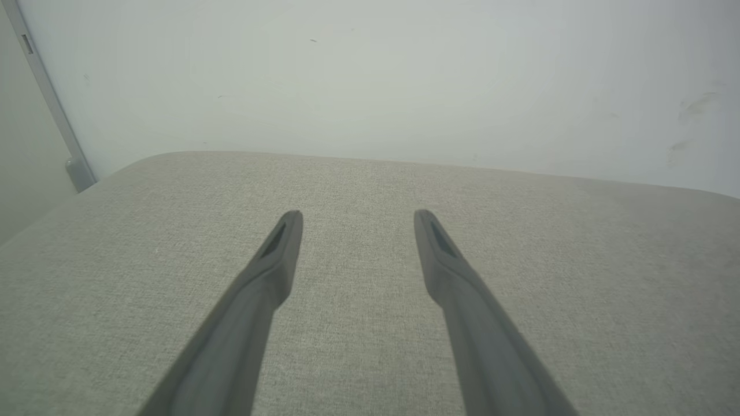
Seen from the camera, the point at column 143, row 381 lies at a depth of 0.17 meters.
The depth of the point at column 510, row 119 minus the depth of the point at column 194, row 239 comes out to 0.34 meters.
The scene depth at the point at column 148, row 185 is 0.37 meters.
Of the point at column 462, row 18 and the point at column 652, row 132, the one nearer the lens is the point at column 462, row 18.
